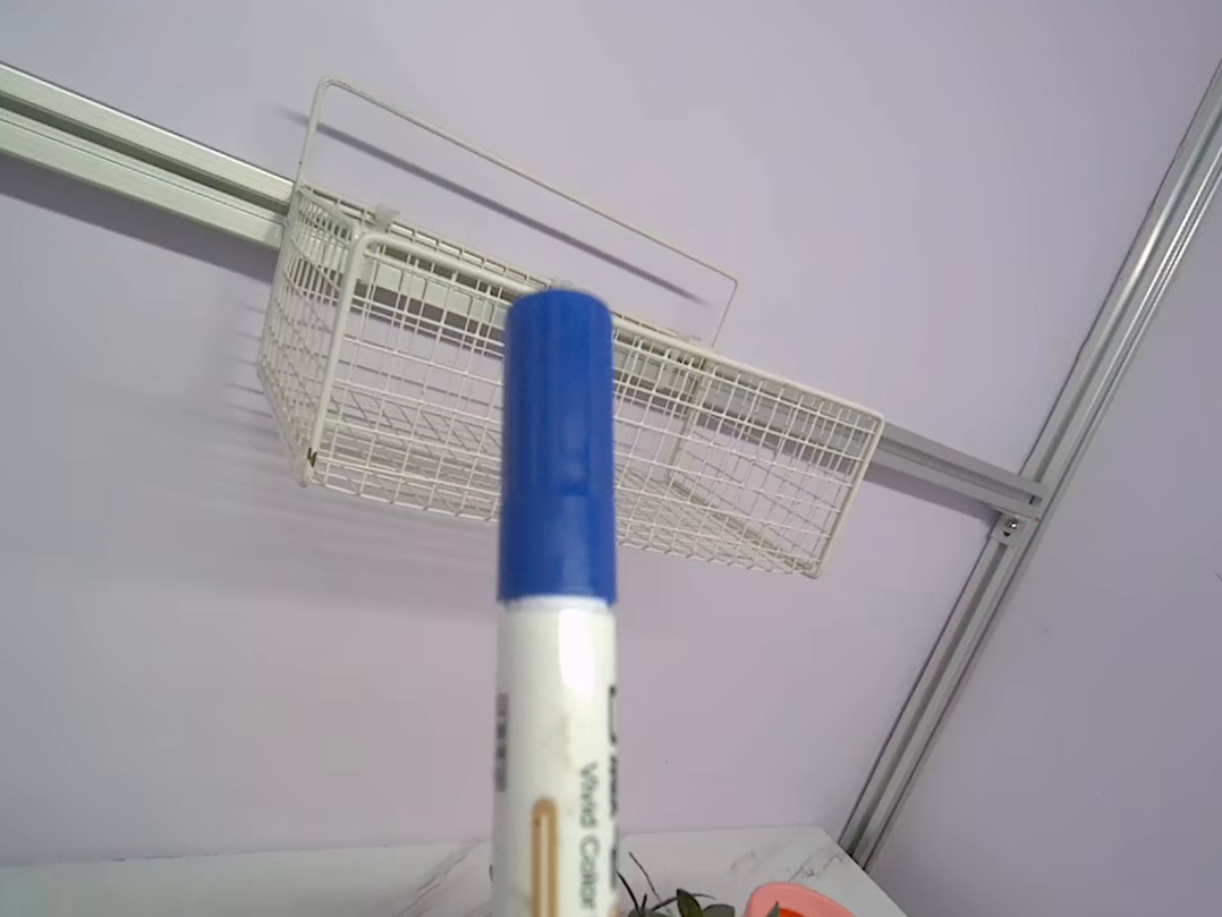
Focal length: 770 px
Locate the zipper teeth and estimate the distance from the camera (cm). I can't tell, because I don't see any zipper teeth.
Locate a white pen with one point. x=556, y=786
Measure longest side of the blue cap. The overall length of the blue cap works out to 3.0 cm.
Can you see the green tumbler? no
